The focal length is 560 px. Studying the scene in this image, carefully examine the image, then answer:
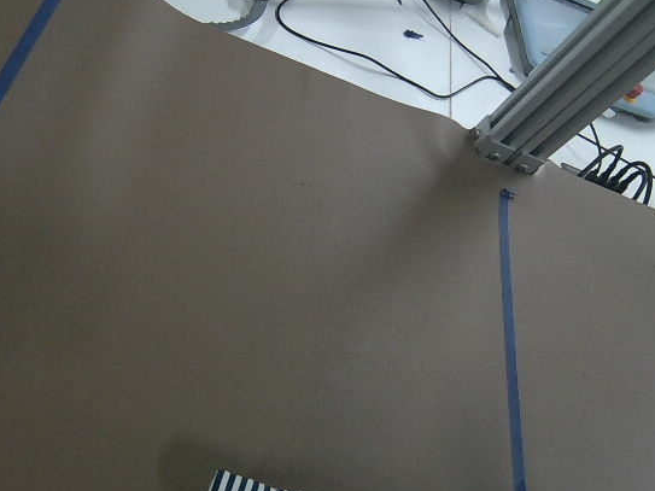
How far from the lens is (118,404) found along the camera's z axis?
0.314 metres

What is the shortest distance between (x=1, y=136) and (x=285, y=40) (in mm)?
371

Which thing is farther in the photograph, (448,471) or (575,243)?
(575,243)

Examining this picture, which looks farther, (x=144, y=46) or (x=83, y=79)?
(x=144, y=46)

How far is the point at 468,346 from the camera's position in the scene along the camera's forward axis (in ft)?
1.378

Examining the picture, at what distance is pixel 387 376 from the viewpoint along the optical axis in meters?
0.382

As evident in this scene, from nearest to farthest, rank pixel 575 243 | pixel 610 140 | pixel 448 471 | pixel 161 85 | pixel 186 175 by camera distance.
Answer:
pixel 448 471, pixel 186 175, pixel 161 85, pixel 575 243, pixel 610 140

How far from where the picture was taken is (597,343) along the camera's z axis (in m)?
0.475

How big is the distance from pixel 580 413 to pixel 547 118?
0.790 ft

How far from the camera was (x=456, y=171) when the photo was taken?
1.644 feet

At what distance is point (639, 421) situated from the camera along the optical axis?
45.2 centimetres

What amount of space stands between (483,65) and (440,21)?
0.288 ft

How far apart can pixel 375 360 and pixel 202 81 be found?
0.249m

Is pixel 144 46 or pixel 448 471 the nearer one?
pixel 448 471

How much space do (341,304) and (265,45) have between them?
365 millimetres

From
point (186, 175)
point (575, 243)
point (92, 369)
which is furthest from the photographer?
point (575, 243)

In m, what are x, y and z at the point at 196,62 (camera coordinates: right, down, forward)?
(-0.103, -0.144, 0.443)

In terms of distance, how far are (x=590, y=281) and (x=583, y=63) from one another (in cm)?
19.8

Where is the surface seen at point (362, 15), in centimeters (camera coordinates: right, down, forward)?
(4.5, -29.9, 72.4)

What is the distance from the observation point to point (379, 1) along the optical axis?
0.750m

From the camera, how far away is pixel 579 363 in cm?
45.6

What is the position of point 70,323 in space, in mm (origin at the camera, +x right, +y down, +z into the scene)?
(-146, 45, 324)

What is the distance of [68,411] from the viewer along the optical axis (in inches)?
11.96
